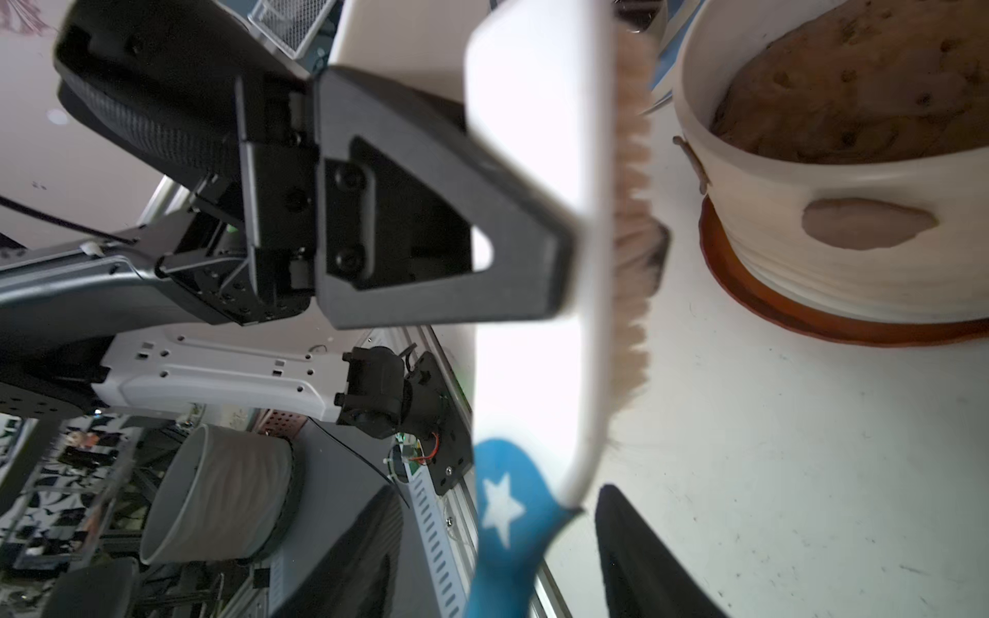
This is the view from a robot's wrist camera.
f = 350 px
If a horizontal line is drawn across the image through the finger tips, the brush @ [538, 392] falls above it.
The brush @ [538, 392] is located 1.7 in from the end effector's fingertips.
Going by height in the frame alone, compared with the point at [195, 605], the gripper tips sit higher.
